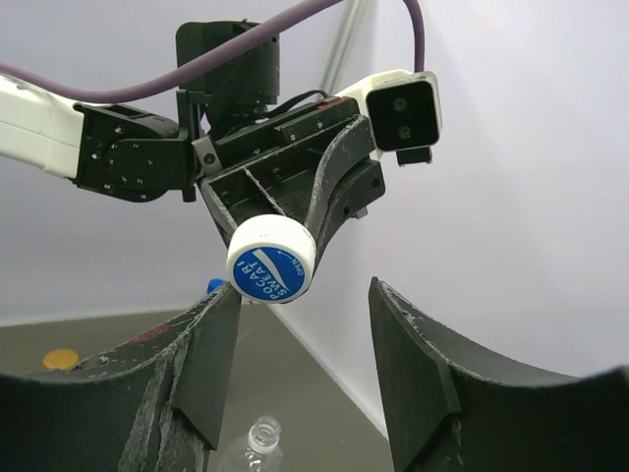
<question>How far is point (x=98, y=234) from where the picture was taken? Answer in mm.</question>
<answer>Approx. 762 mm</answer>
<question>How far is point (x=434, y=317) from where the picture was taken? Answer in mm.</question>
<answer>Approx. 707 mm</answer>
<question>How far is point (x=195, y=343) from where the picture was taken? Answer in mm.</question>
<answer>Approx. 91 mm</answer>
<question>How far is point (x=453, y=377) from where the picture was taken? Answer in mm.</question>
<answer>Approx. 68 mm</answer>
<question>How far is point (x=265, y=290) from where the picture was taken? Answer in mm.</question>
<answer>Approx. 132 mm</answer>
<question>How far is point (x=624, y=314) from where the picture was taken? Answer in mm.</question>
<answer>Approx. 508 mm</answer>
